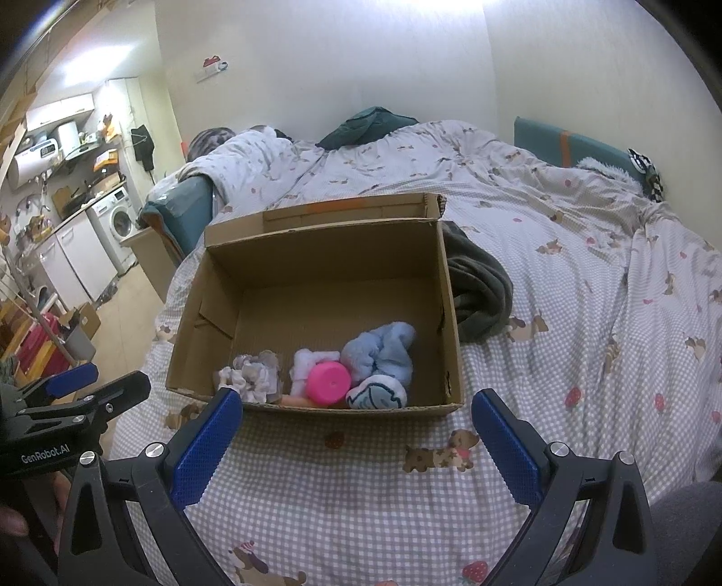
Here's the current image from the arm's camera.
How much deeper does point column 125, row 317 sit in the image than point column 259, row 522 in cm? Answer in JSON.
Answer: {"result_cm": 127.2}
